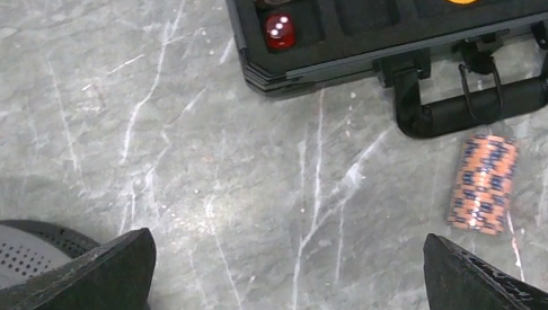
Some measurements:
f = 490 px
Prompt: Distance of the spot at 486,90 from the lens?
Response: 14 in from the camera.

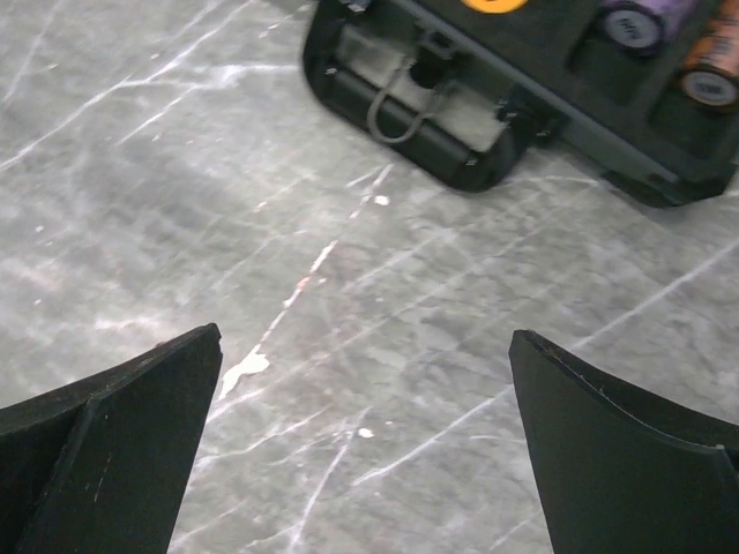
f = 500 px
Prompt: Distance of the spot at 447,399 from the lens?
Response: 12 in from the camera.

